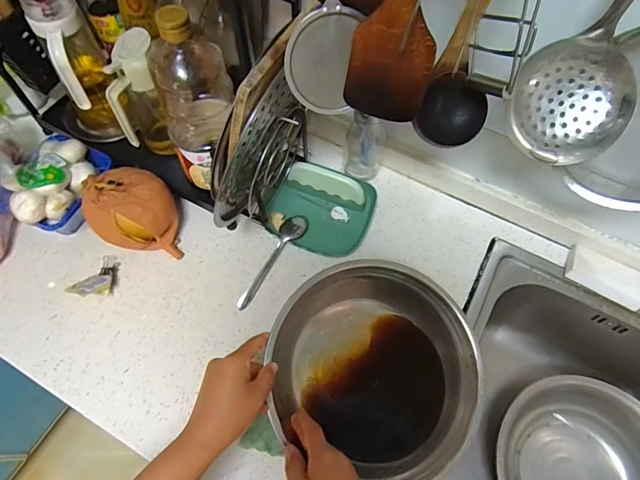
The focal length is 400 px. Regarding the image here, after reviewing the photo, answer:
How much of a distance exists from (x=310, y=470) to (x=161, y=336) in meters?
0.285

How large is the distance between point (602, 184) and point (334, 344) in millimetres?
353

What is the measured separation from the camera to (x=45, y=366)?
519 mm

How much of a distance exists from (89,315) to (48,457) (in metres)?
0.786

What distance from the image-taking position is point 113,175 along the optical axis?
0.544 m

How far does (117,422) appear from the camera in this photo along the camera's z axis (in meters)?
0.494

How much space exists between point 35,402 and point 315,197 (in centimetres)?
78.0

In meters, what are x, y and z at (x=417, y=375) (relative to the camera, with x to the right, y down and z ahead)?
(0.123, 0.171, 0.505)

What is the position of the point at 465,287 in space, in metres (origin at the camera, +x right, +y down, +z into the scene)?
(0.212, 0.069, 0.585)

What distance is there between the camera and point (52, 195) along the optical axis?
54.8 cm

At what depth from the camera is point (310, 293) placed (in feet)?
1.540

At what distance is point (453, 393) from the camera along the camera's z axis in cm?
48.3

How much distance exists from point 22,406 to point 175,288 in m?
0.578

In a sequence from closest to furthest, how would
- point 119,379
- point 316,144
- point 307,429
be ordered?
point 307,429 < point 119,379 < point 316,144

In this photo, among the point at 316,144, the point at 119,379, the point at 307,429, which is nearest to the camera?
the point at 307,429

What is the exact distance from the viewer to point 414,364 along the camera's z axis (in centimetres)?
51.2

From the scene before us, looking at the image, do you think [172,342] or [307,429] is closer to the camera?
[307,429]

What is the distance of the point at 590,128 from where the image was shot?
0.402m

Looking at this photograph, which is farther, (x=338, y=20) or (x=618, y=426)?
(x=618, y=426)

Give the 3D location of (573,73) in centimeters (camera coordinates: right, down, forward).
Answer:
(24.8, -16.4, 39.3)

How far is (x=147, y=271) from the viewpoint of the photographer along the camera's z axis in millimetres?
585

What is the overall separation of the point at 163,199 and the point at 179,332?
0.184m
